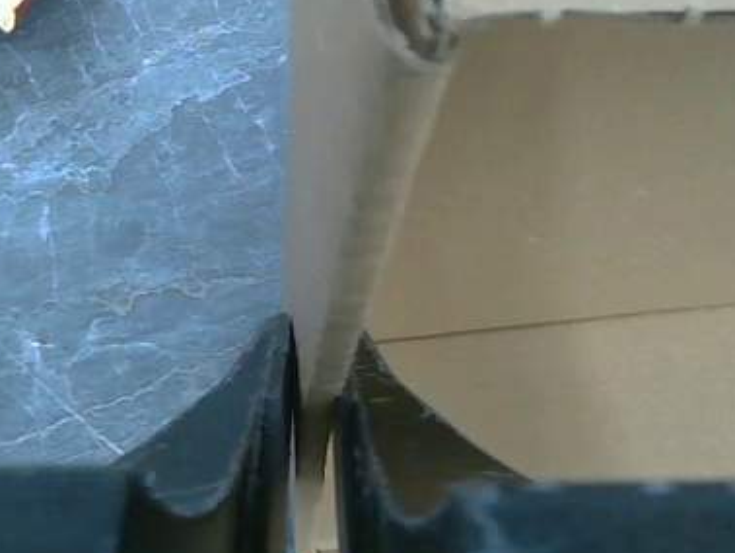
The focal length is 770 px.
Query: Check whether pixel (39, 442) lies at a greater depth than pixel (30, 80).
Result: No
Query: Of pixel (290, 337) and pixel (265, 258), which sits deeper in the scene?
Result: Pixel (265, 258)
Query: Straight-line distance, pixel (290, 337) to pixel (30, 80)? Round it.
Result: About 17 cm
Query: Given 10 cm, is pixel (592, 472) nearer the camera than that?
Result: No
Query: Pixel (265, 258) to pixel (104, 423), how far? Round it.
Result: About 7 cm
